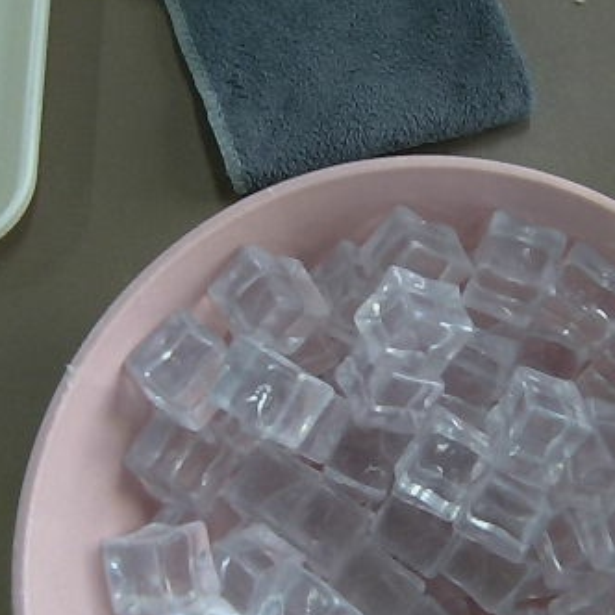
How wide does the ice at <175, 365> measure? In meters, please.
Approx. 0.021 m

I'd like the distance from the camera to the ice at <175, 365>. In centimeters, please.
Approx. 23.0 cm

